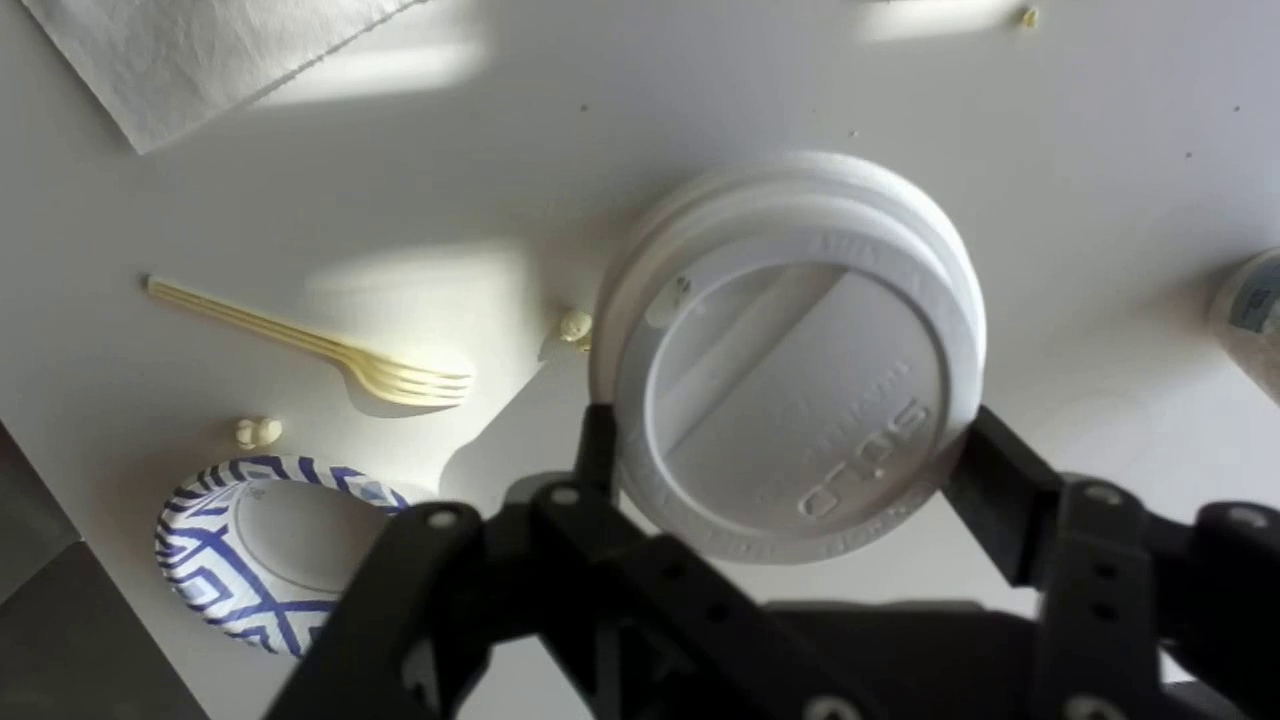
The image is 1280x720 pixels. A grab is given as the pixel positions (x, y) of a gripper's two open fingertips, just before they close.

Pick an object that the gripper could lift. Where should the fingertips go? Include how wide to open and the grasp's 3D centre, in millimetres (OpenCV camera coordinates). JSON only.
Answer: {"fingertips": [[388, 424], [435, 326]], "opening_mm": 66, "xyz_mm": [-117, 7, 366]}

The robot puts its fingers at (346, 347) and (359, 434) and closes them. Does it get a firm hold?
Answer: No

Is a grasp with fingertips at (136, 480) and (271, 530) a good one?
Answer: Yes

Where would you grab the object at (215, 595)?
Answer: [[166, 471], [251, 504]]

